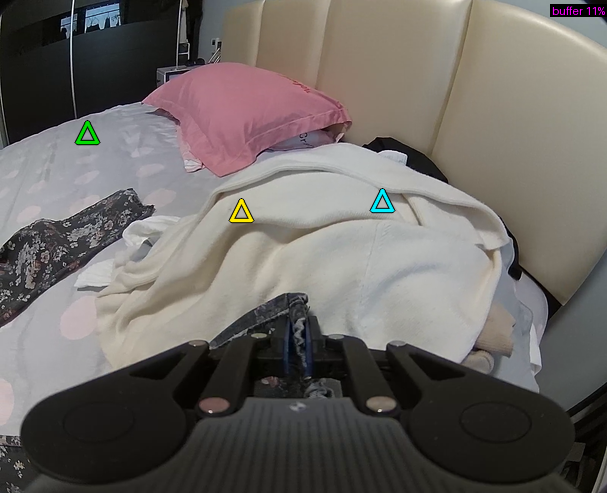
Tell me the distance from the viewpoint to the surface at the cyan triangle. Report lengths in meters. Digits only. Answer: 0.185
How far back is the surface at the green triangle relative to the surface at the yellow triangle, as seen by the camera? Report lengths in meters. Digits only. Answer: 0.625
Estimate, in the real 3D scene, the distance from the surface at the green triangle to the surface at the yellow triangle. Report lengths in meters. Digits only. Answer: 1.108
